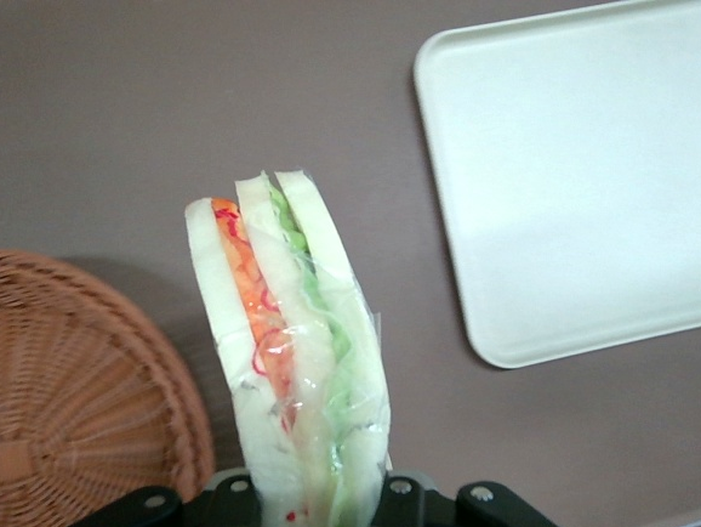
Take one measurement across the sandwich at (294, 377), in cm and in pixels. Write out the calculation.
Real size ~ 4.3 cm
Endpoints: (230, 392), (379, 359)
Size in the image = sqrt((379 - 230)**2 + (392 - 359)**2) = 153 px
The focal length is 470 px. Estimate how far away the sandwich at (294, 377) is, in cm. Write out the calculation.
Distance = focal length * real size / size in the image = 470 * 4.3 / 153 = 13.2 cm
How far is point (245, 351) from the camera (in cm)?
13.6
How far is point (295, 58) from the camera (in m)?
0.364
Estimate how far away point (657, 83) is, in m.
0.380
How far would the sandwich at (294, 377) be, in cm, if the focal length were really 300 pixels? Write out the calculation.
Distance = focal length * real size / size in the image = 300 * 4.3 / 153 = 8.4 cm
